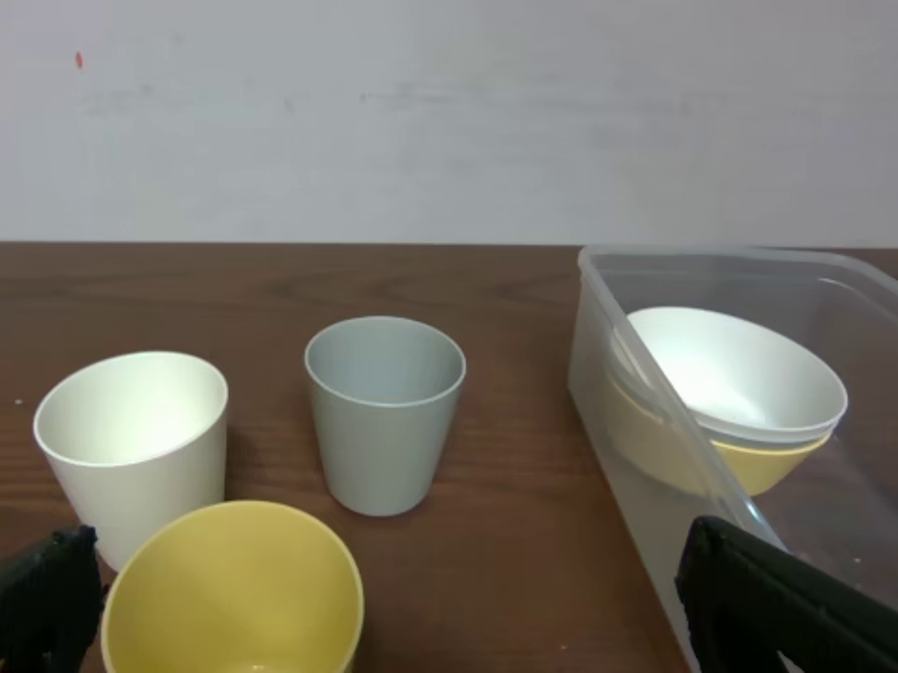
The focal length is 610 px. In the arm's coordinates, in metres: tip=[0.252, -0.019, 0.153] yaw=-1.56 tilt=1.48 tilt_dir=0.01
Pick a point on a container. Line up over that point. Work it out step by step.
Container: pixel (867, 513)
Going straight down, the gripper lands: below the picture
Offset right in the picture: about 0.277 m
Offset up in the picture: about 0.168 m
Picture right, in the arm's axes = (cos(yaw), sin(yaw)) = (cos(-1.56), sin(-1.56)) = (0.011, -1.000)
Picture up, in the arm's axes = (-sin(yaw), cos(yaw)) = (1.000, 0.011)
Move = offset right * picture right + offset up * picture up = 0.277 * (0.011, -1.000) + 0.168 * (1.000, 0.011) = (0.171, -0.275) m
New position = tip + move = (0.252, -0.019) + (0.171, -0.275) = (0.423, -0.294) m
Length of the move = sqrt(0.171^2 + (-0.275)^2) = 0.324 m
Already lined up (within 0.02 m)? 0.324 >= 0.02, so no
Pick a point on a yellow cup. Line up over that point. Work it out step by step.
Yellow cup: pixel (234, 597)
Going straight down, the gripper lands: below the picture
Offset right in the picture: about -0.045 m
Offset up in the picture: about 0.078 m
Picture right, in the arm's axes = (cos(yaw), sin(yaw)) = (cos(-1.56), sin(-1.56)) = (0.011, -1.000)
Picture up, in the arm's axes = (-sin(yaw), cos(yaw)) = (1.000, 0.011)
Move = offset right * picture right + offset up * picture up = -0.045 * (0.011, -1.000) + 0.078 * (1.000, 0.011) = (0.078, 0.046) m
New position = tip + move = (0.252, -0.019) + (0.078, 0.046) = (0.330, 0.027) m
Length of the move = sqrt(0.078^2 + 0.046^2) = 0.091 m
Already lined up (within 0.02 m)? 0.091 >= 0.02, so no
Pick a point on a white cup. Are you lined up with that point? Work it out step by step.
White cup: pixel (131, 417)
Going straight down, the gripper lands: below the picture
Offset right in the picture: about -0.111 m
Offset up in the picture: about 0.165 m
Picture right, in the arm's axes = (cos(yaw), sin(yaw)) = (cos(-1.56), sin(-1.56)) = (0.011, -1.000)
Picture up, in the arm's axes = (-sin(yaw), cos(yaw)) = (1.000, 0.011)
Move = offset right * picture right + offset up * picture up = -0.111 * (0.011, -1.000) + 0.165 * (1.000, 0.011) = (0.164, 0.113) m
New position = tip + move = (0.252, -0.019) + (0.164, 0.113) = (0.416, 0.094) m
Length of the move = sqrt(0.164^2 + 0.113^2) = 0.199 m
Lined up (within 0.02 m)? 0.199 >= 0.02, so no
